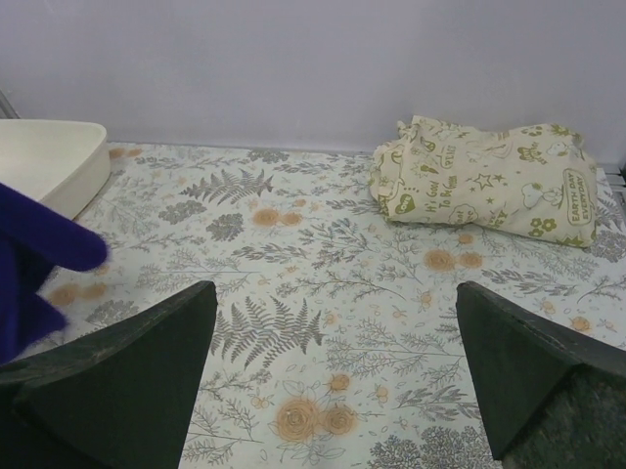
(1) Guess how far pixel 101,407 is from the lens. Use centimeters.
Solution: 8.0
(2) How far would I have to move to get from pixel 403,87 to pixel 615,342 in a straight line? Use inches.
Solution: 18.2
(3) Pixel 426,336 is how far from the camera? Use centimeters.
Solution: 46.4
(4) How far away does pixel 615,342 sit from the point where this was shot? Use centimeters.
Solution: 42.8
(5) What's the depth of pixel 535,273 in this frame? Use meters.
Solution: 0.508
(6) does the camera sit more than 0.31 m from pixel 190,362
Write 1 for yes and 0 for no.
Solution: 0
